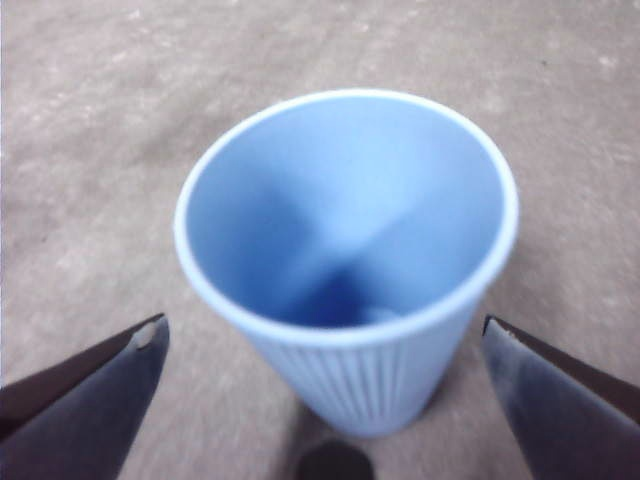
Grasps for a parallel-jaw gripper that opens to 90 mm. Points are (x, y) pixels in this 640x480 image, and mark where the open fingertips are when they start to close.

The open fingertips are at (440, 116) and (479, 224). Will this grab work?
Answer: No

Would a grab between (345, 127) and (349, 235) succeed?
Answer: Yes

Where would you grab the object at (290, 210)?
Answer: [[191, 304], [521, 307]]

